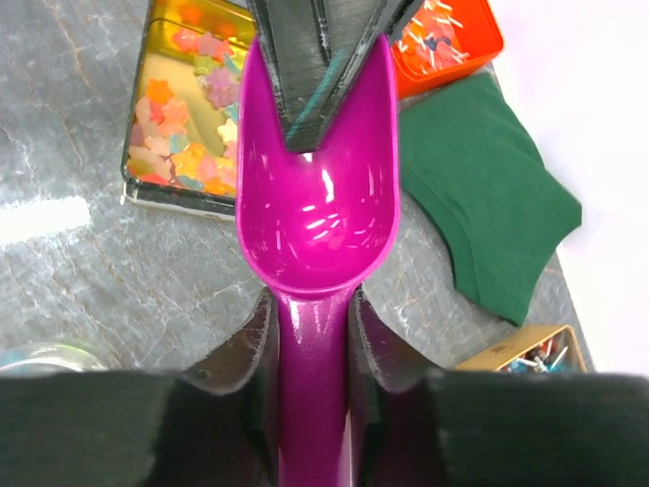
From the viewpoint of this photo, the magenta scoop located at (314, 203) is 16.2 cm away.
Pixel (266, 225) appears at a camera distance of 15.2 cm.
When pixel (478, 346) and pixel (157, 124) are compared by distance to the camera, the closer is pixel (157, 124).
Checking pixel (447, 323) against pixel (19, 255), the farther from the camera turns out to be pixel (447, 323).
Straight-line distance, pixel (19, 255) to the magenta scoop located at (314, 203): 23.5 cm.
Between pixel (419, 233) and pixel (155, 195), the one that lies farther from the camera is pixel (419, 233).
